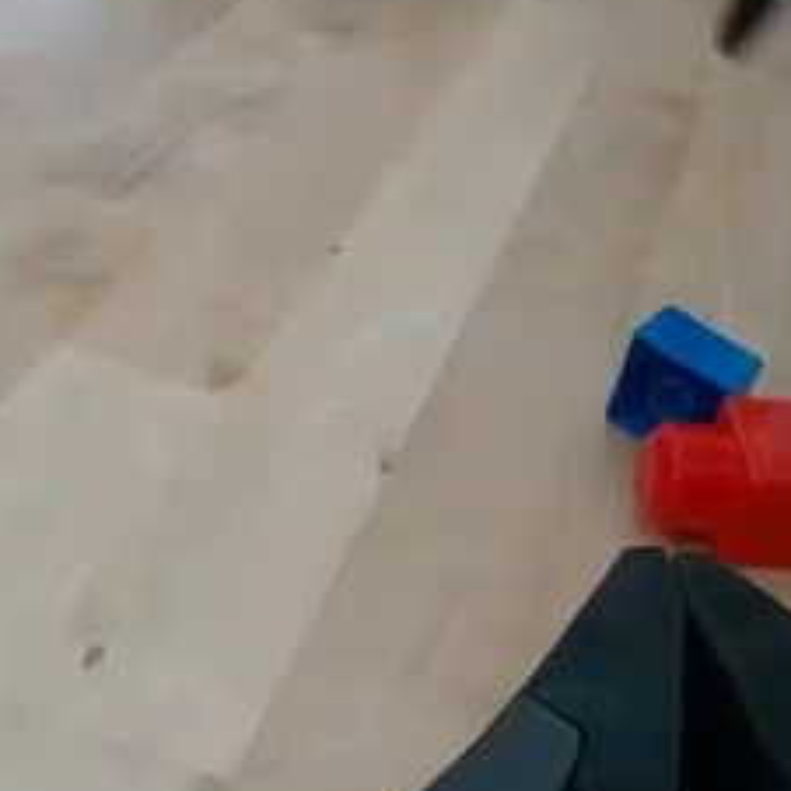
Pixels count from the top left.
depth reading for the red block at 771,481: 0.27 meters
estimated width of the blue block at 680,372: 0.03 meters
